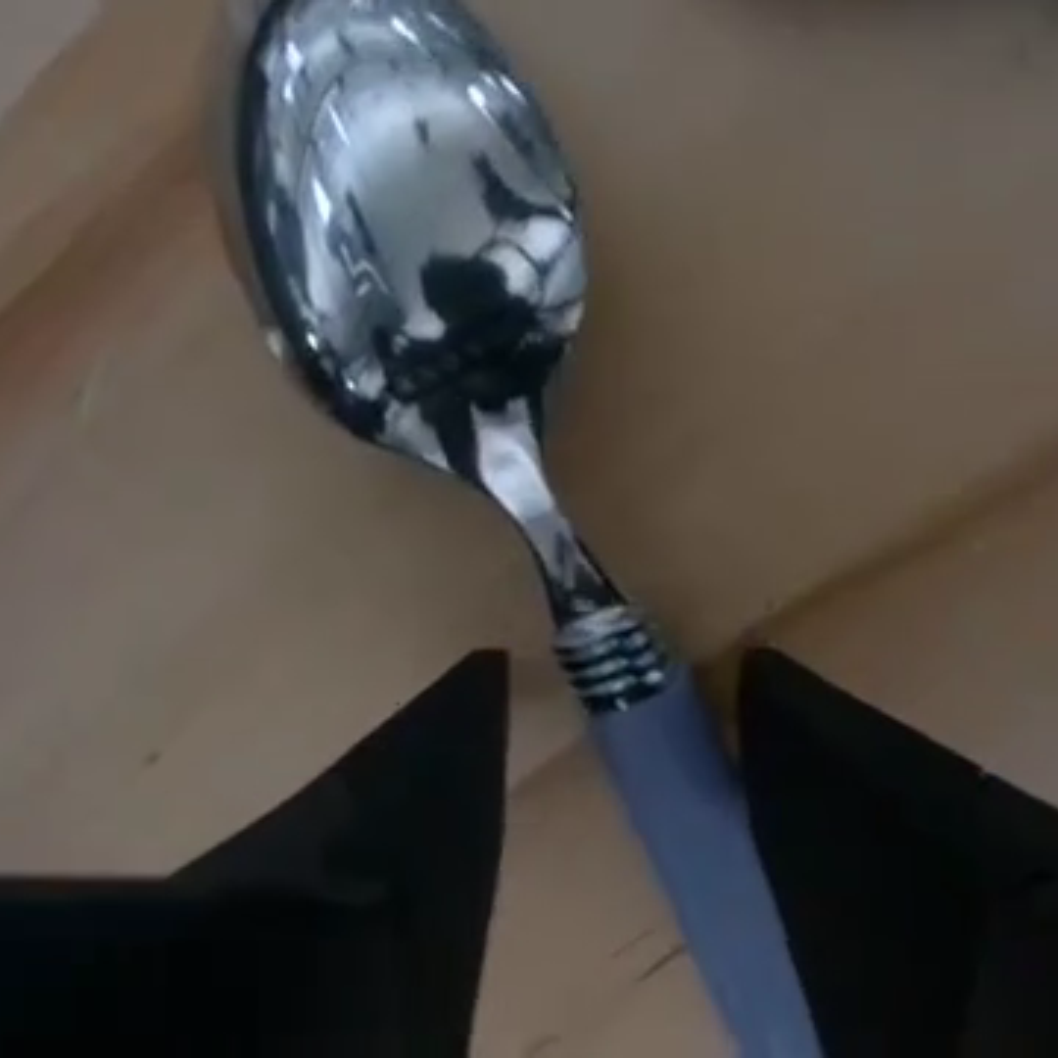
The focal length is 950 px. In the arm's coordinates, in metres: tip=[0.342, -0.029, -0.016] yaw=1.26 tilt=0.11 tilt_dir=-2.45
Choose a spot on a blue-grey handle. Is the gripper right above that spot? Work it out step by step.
Blue-grey handle: at (665, 839)
Spot straight below the gripper: (634, 703)
Error right in the picture: about 0.004 m
Error up in the picture: about -0.009 m
Picture right, in the arm's axes = (cos(yaw), sin(yaw)) = (cos(1.26), sin(1.26)) = (0.306, 0.952)
Picture up, in the arm's axes = (-sin(yaw), cos(yaw)) = (-0.952, 0.306)
Move = error right * picture right + error up * picture up = 0.004 * (0.306, 0.952) + (-0.009) * (-0.952, 0.306) = (0.010, 0.001) m
New position = tip + move = (0.342, -0.029) + (0.010, 0.001) = (0.352, -0.028) m
Length of the move = sqrt(0.010^2 + 0.001^2) = 0.010 m
Lined up (within 0.02 m)? 0.010 < 0.02, so yes
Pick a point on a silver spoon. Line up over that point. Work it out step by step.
Silver spoon: at (409, 207)
Spot straight below the gripper: (634, 703)
Error right in the picture: about -0.019 m
Error up in the picture: about 0.054 m
Picture right, in the arm's axes = (cos(yaw), sin(yaw)) = (cos(1.26), sin(1.26)) = (0.306, 0.952)
Picture up, in the arm's axes = (-sin(yaw), cos(yaw)) = (-0.952, 0.306)
Move = error right * picture right + error up * picture up = -0.019 * (0.306, 0.952) + 0.054 * (-0.952, 0.306) = (-0.057, -0.002) m
New position = tip + move = (0.342, -0.029) + (-0.057, -0.002) = (0.285, -0.031) m
Length of the move = sqrt((-0.057)^2 + (-0.002)^2) = 0.057 m
Lined up before moving (within 0.02 m)? 0.057 >= 0.02, so no
